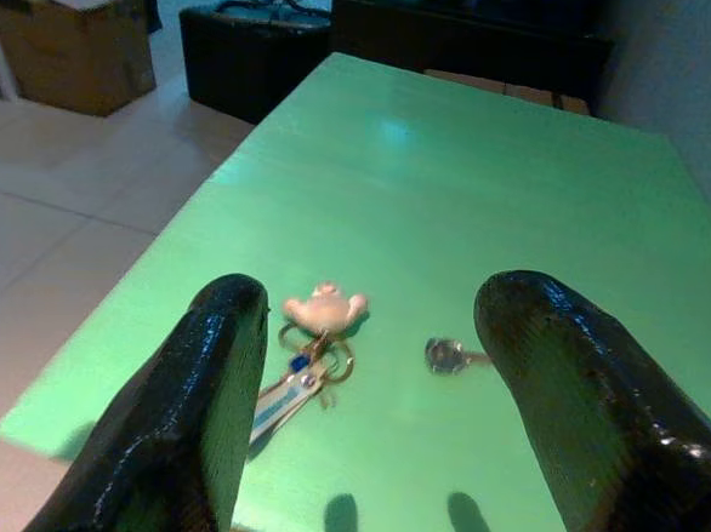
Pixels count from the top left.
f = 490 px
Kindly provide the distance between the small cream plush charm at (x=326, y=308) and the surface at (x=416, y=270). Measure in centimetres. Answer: 9.4 cm
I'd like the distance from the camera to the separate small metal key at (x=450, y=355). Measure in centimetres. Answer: 30.7 cm
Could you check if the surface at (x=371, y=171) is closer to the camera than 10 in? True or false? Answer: False
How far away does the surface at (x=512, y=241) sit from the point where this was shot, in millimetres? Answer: 412 mm
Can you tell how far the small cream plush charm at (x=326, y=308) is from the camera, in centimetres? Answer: 29.9 cm
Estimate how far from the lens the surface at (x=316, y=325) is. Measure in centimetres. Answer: 29.5 cm
